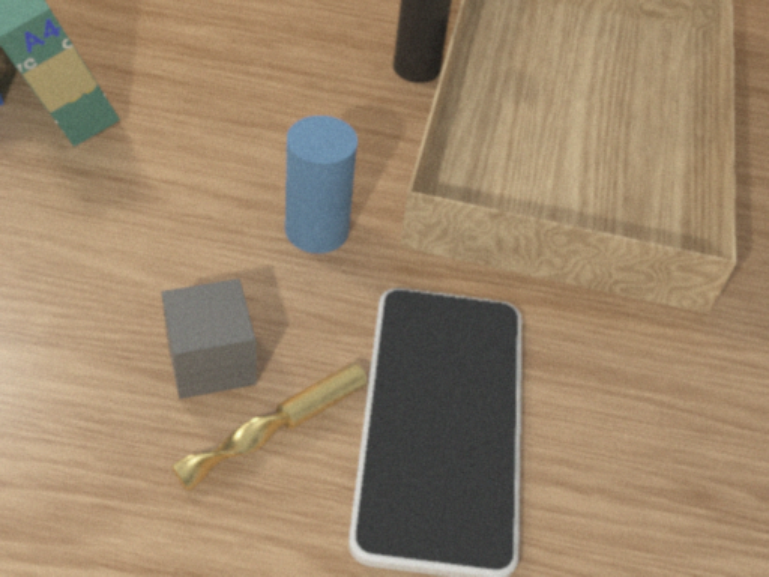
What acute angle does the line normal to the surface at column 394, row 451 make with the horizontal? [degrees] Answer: Roughly 90°.
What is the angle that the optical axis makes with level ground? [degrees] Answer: Roughly 50°.
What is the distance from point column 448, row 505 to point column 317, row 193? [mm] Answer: Roughly 157 mm.
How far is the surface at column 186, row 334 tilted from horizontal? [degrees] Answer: Roughly 0°.
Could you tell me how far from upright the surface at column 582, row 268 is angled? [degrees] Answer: Roughly 0°.
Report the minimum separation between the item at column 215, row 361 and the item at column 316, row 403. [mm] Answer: Roughly 18 mm.
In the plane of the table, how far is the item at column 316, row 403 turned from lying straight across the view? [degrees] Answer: Roughly 38°.
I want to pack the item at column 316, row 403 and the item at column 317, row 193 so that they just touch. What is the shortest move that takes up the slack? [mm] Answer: Roughly 73 mm.
